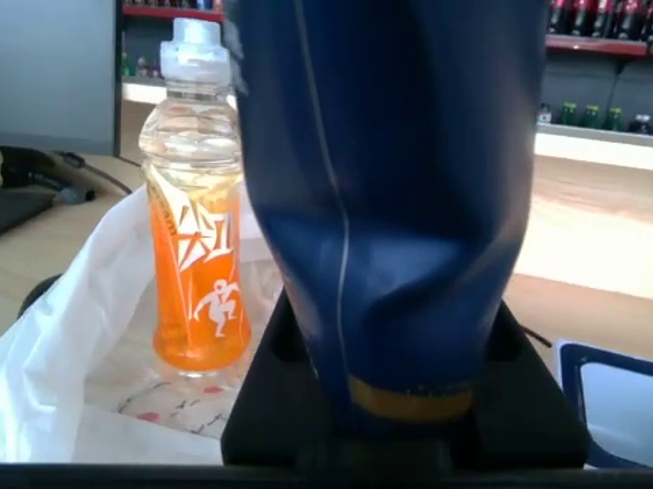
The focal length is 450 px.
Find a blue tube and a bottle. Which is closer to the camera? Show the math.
Blue tube: pixel (391, 175), depth ≈ 4.7 cm
Bottle: pixel (188, 141), depth ≈ 25.2 cm
Comparison: 4.7 < 25.2
Closer: blue tube
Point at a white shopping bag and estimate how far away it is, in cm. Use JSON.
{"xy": [18, 416], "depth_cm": 21.4}
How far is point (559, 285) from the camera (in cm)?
51.3
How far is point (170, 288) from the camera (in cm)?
28.5
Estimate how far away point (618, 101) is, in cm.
156.9
